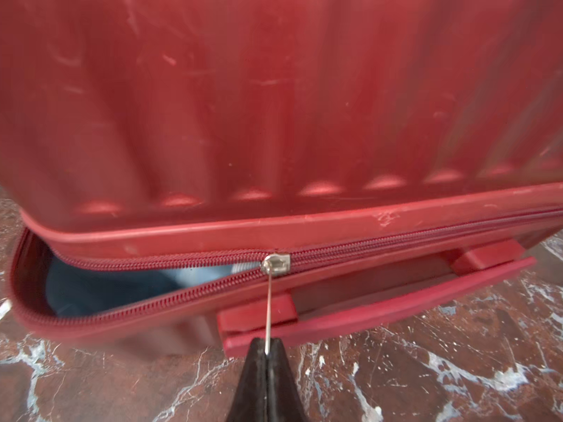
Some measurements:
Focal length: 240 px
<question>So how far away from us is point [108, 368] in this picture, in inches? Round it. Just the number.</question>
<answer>7</answer>
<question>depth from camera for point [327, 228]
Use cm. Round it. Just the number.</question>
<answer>9</answer>
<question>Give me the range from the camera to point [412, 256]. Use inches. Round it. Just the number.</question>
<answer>5</answer>
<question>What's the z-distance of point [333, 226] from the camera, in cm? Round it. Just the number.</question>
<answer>9</answer>
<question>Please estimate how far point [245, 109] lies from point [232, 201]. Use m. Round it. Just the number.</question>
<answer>0.03</answer>
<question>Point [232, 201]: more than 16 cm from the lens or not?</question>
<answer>no</answer>
